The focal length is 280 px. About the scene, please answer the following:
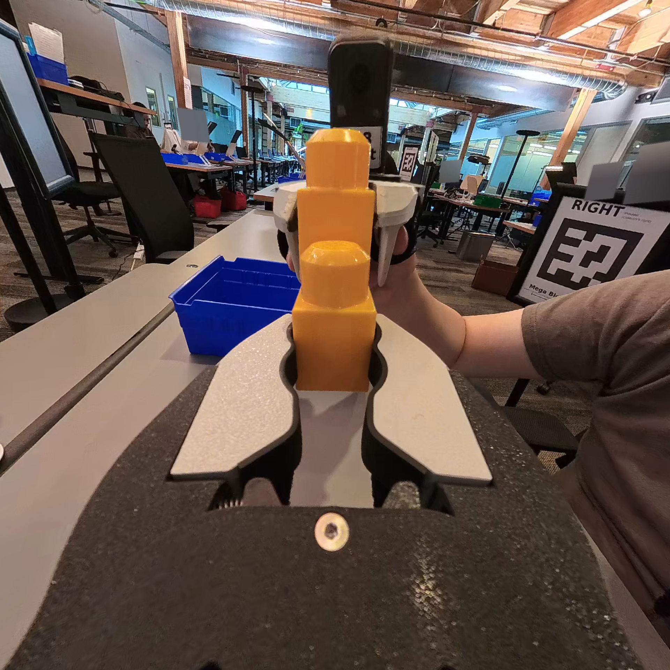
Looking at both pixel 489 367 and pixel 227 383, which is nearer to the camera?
pixel 227 383

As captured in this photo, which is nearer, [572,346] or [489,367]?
[572,346]

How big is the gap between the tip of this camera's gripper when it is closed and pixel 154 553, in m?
0.111

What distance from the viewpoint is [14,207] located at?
3510 millimetres

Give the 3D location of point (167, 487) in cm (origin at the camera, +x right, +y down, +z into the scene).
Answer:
(-3.5, 3.2, 5.9)

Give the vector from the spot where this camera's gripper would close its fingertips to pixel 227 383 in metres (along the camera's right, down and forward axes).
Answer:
(-0.032, 0.023, -0.058)

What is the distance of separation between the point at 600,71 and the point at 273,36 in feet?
17.120

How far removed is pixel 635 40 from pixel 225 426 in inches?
288.27

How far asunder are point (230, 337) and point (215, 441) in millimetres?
384

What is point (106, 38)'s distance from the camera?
4.818m

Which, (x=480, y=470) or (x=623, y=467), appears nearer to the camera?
(x=480, y=470)

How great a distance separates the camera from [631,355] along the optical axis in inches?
11.91

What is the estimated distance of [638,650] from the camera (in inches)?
8.61

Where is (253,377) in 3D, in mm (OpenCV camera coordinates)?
(-26, 13, 89)

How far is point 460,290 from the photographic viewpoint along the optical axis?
2.998m

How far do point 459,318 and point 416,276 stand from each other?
132 mm

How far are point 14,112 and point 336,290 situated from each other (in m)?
0.888

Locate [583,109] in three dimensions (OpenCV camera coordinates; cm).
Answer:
(437.1, -396.6, 494.1)

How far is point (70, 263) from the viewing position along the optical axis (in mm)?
799

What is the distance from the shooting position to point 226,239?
1.137 m

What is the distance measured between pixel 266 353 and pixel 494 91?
699.8 centimetres

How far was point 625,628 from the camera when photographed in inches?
9.01

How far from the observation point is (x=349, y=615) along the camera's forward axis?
4.1cm

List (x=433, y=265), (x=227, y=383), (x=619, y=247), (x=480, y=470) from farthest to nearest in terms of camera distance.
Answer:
1. (x=433, y=265)
2. (x=619, y=247)
3. (x=227, y=383)
4. (x=480, y=470)

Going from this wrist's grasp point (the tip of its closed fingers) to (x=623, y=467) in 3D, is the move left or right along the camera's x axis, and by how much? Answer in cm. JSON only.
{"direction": "right", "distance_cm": 31.6}

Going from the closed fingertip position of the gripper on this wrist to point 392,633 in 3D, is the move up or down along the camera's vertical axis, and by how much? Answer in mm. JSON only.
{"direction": "down", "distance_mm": 49}

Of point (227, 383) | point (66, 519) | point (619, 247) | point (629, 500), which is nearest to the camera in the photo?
point (227, 383)
